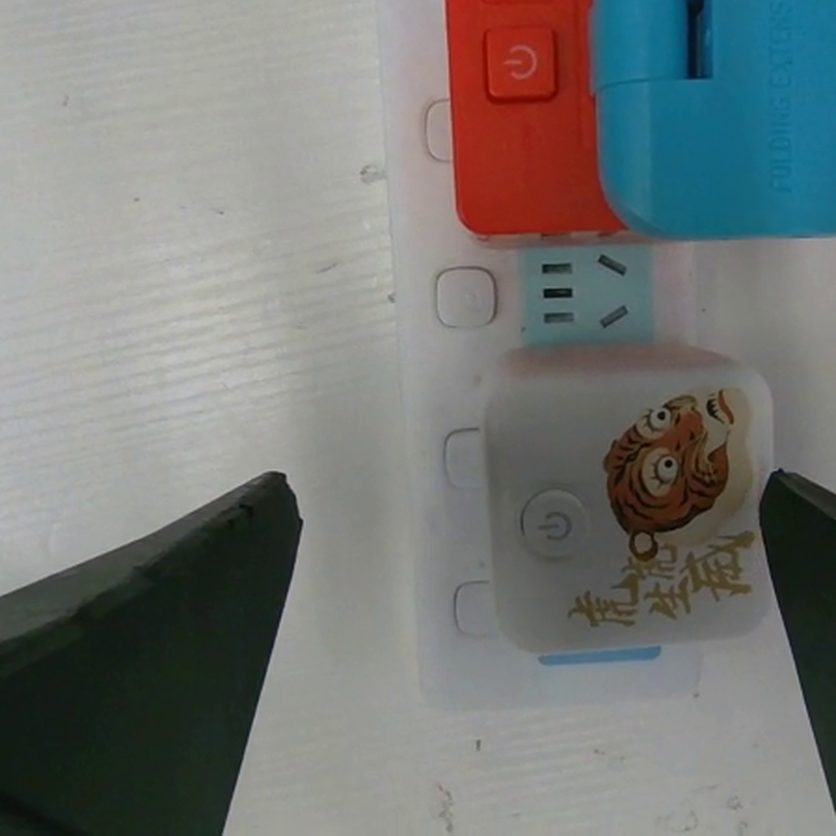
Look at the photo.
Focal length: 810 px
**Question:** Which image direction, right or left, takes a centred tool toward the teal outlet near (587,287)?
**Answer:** right

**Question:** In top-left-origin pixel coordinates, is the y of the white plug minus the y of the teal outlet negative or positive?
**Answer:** positive

